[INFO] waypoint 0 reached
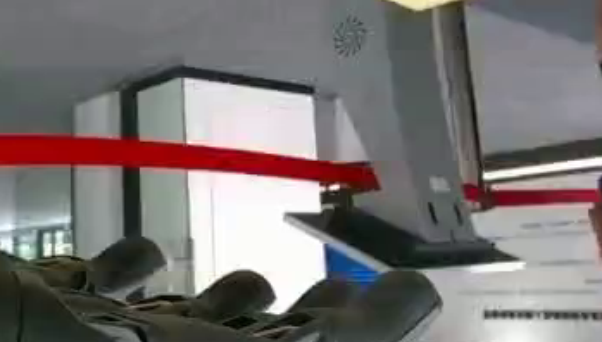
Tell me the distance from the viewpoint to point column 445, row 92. 1.56 m.
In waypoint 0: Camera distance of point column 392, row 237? 1.42 m.
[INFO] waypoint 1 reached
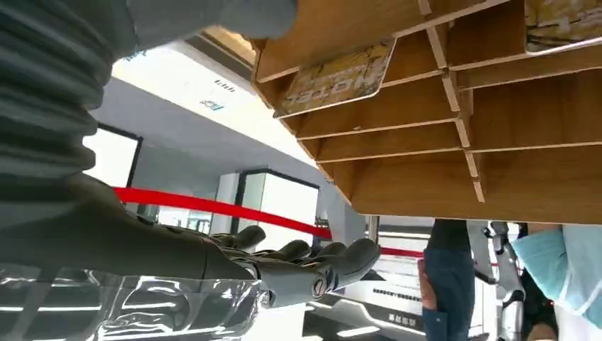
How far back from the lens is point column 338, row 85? 0.14 m.
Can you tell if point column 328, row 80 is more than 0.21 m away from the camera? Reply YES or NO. NO.
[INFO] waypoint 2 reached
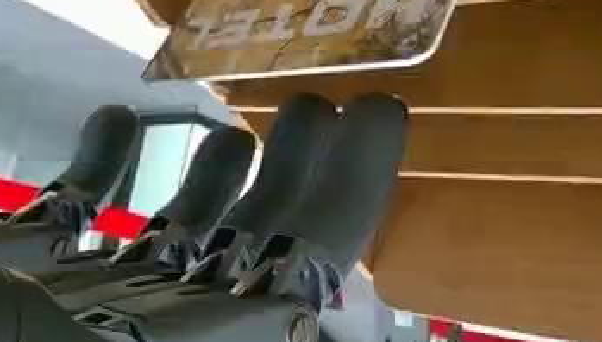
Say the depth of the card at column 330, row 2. 0.11 m.
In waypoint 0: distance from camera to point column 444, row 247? 1.42 m.
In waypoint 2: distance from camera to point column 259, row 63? 0.11 m.
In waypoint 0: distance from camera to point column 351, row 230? 1.44 m.
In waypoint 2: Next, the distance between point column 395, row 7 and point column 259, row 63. 0.02 m.
